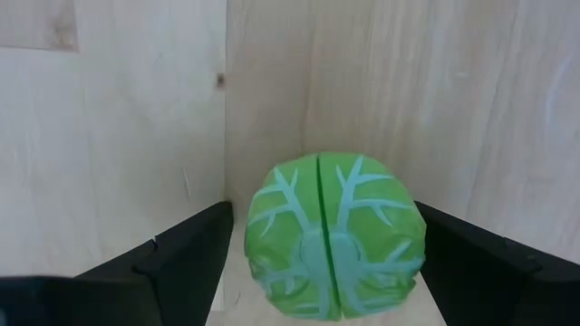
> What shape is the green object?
Roughly round
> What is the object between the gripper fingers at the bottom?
It looks like a toy cabbage with a dark line down the middle.
> What left-right shift would put the TCP in line with the round green produce at 334,237?
That's 0.1 cm to the right.
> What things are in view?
A green toy cabbage with pale veins, black gripper fingers and a light wooden surface are in view.
> Work out how far the round green produce at 334,237 is from the camera's viewpoint.
7.6 cm from the camera.
